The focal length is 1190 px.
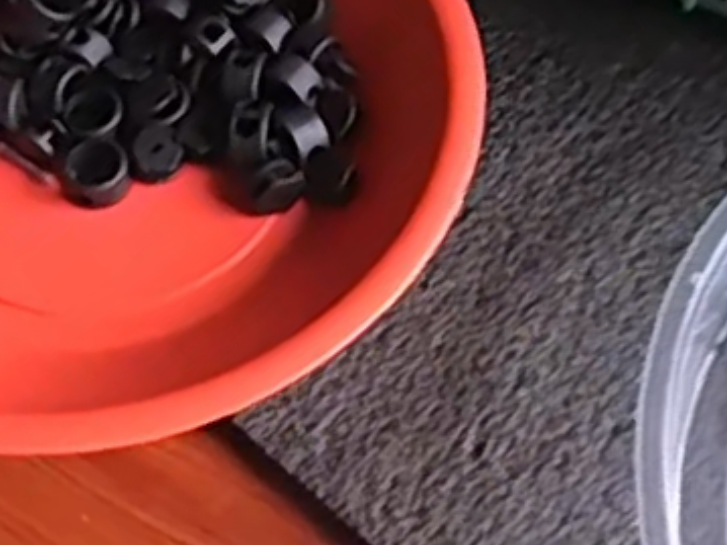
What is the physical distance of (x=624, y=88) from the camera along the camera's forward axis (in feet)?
1.113

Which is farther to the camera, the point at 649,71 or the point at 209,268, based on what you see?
the point at 649,71

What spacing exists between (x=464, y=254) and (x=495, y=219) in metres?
0.013

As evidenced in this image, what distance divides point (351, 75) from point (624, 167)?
0.078 m

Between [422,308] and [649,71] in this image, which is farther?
[649,71]

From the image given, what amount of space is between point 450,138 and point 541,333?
0.055 meters

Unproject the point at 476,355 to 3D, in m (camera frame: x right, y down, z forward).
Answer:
(0.027, 0.020, 0.298)

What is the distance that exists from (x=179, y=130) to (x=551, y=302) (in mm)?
106

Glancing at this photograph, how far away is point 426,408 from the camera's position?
0.291m

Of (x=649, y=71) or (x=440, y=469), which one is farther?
(x=649, y=71)

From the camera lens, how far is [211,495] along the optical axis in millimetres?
287

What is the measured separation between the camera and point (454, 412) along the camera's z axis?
0.956 feet

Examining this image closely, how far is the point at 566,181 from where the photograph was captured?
1.062ft

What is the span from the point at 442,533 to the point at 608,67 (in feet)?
0.472

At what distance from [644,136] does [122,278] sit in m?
0.147

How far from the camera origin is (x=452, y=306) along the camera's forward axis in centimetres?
30.4

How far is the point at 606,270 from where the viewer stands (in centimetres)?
31.2

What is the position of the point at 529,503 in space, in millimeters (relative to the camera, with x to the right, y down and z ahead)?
(37, 52, 282)

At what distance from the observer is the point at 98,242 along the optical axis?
0.305 m

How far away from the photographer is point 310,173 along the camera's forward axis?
11.96 inches

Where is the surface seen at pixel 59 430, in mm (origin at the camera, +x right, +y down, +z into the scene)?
(-66, 34, 254)
